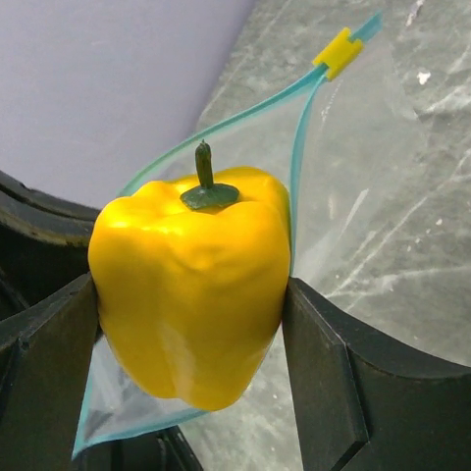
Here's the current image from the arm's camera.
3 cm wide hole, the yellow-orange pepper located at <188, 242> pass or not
no
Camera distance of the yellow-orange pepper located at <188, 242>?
around 12.2 cm
